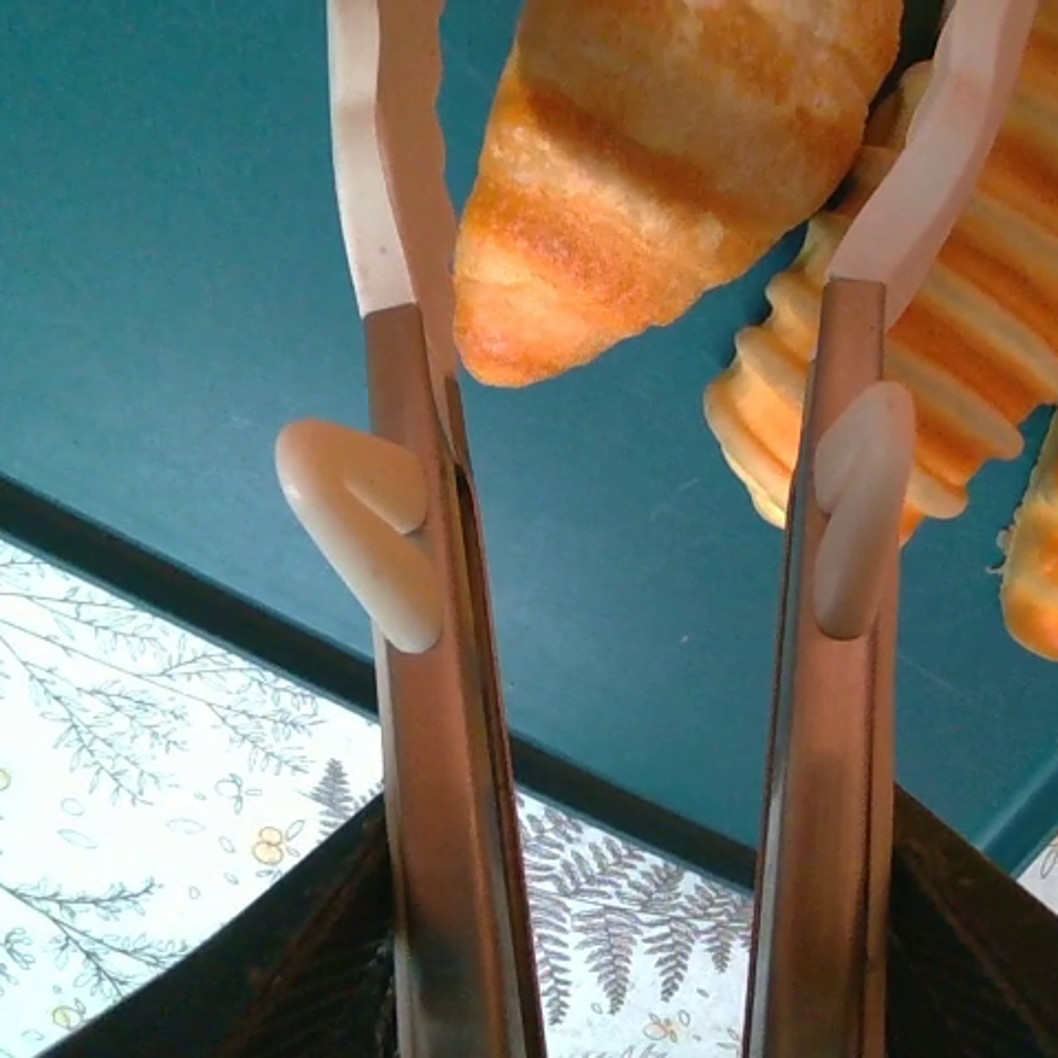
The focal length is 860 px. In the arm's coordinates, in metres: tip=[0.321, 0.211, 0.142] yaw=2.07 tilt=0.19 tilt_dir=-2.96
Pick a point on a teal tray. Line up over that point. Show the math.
Teal tray: pixel (133, 307)
Spot straight below the gripper: (600, 520)
Error right in the image ≈ -0.106 m
Error up in the image ≈ 0.056 m
Image right, in the arm's axes = (cos(yaw), sin(yaw)) = (cos(2.07), sin(2.07)) = (-0.479, 0.878)
Image up, in the arm's axes = (-sin(yaw), cos(yaw)) = (-0.878, -0.479)
Move = error right * image right + error up * image up = -0.106 * (-0.479, 0.878) + 0.056 * (-0.878, -0.479) = (0.002, -0.120) m
New position = tip + move = (0.321, 0.211) + (0.002, -0.120) = (0.323, 0.091) m
Distance to move = sqrt(0.002^2 + (-0.120)^2) = 0.120 m
Lined up before the move (within 0.02 m)? 0.120 >= 0.02, so no
